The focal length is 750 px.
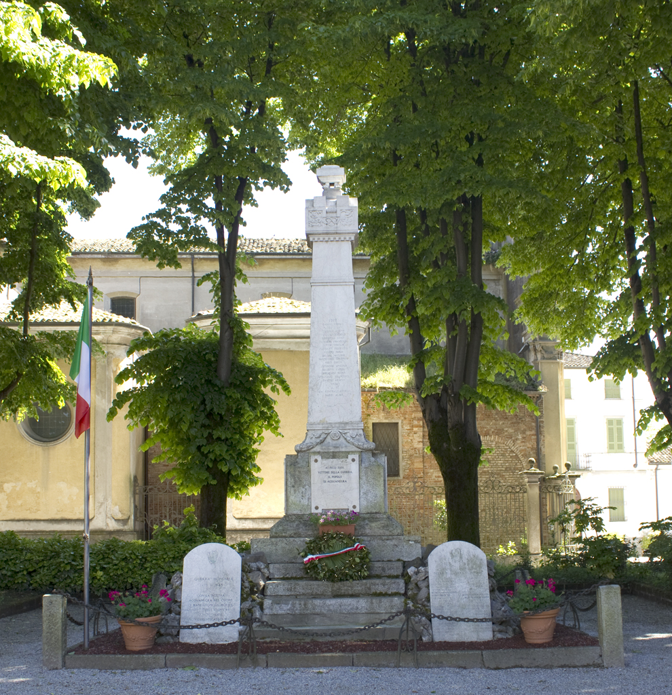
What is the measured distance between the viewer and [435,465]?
2211 centimetres

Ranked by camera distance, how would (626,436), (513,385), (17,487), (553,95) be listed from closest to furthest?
(553,95)
(17,487)
(513,385)
(626,436)

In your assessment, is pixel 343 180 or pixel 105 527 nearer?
pixel 343 180

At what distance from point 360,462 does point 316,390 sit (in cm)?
120

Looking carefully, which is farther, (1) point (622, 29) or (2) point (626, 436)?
(2) point (626, 436)

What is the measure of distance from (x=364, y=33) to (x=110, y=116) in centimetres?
449

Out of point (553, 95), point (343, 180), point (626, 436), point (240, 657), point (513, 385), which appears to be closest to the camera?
point (240, 657)

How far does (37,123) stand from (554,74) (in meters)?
9.16

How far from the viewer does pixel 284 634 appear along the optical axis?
905 centimetres

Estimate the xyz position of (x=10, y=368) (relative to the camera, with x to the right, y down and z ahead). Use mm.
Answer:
(-5914, 376, 13625)

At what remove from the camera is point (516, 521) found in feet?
69.5

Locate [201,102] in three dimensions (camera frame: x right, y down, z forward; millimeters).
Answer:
(-2323, -4240, 12992)

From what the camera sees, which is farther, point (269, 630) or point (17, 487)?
point (17, 487)

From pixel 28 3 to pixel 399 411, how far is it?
1528 cm

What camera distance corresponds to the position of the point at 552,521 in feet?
49.2

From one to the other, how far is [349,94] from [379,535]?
916cm

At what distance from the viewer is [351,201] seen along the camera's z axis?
11.5m

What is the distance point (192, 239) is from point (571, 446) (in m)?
35.5

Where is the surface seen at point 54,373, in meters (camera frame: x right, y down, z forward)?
(-5.56, 0.52, 14.83)

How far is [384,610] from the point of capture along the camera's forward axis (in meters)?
9.21

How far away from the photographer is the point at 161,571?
13.3 meters

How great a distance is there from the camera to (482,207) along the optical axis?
14688 mm

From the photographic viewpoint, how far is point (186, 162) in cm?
1783
